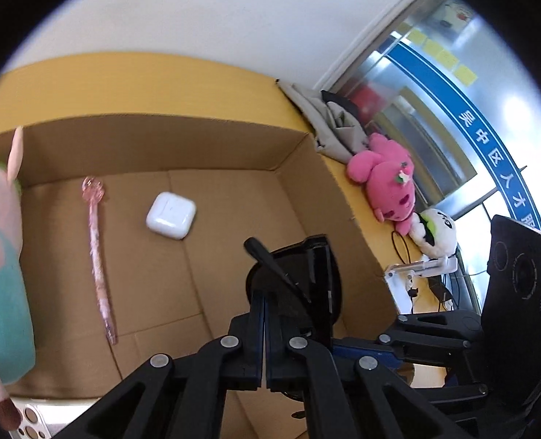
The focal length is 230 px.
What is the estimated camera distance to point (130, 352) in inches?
5.11

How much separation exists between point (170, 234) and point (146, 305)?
2.76 inches

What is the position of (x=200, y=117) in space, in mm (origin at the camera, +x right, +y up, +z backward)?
(-67, 102, -197)

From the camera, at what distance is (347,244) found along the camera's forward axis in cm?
25.6

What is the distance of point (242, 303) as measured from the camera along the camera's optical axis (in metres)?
0.207

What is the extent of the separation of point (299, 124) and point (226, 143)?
0.337 metres

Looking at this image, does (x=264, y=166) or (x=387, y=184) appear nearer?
(x=264, y=166)

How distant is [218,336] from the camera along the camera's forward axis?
17.7cm

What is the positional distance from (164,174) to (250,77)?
1.640 feet

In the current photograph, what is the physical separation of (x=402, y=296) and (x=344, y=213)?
0.258 m

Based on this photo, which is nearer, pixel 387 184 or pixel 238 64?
pixel 387 184

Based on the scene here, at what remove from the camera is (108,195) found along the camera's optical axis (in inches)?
7.33

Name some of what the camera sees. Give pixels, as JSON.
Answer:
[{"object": "glass partition", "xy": [427, 105]}]

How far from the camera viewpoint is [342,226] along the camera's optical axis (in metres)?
0.261

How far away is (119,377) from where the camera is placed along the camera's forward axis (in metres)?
0.111

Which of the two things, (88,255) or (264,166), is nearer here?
(88,255)

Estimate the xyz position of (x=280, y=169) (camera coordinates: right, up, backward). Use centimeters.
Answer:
(1.6, 7.7, -33.8)

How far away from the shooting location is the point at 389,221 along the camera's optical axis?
514mm
